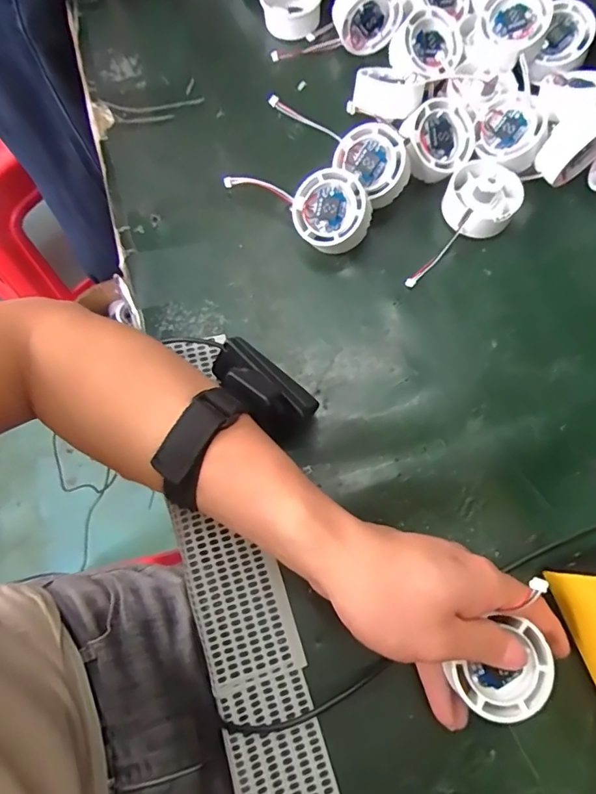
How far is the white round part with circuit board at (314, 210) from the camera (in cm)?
37.5
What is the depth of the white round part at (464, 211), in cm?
37.2
